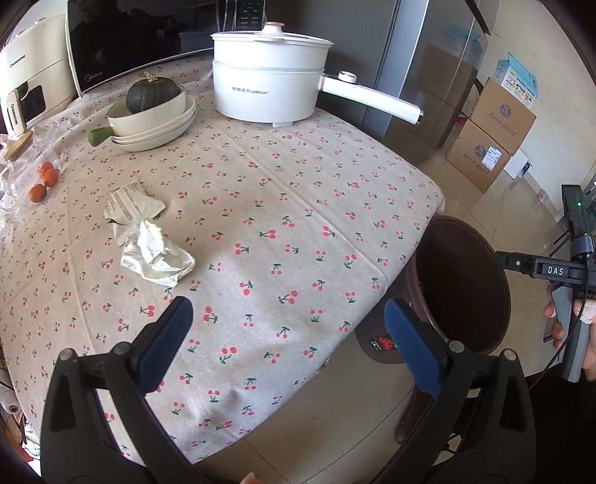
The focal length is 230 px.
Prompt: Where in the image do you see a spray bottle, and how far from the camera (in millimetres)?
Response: I can't see the spray bottle here.

Prompt: Estimate the distance from the camera to the cherry-print cloth-covered counter at pixel [298, 209]. Answer in millimetres. A rough figure will do. Reply in plain English.
Response: The depth is 273 mm.

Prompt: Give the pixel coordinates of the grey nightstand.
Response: I don't see any grey nightstand in this image.

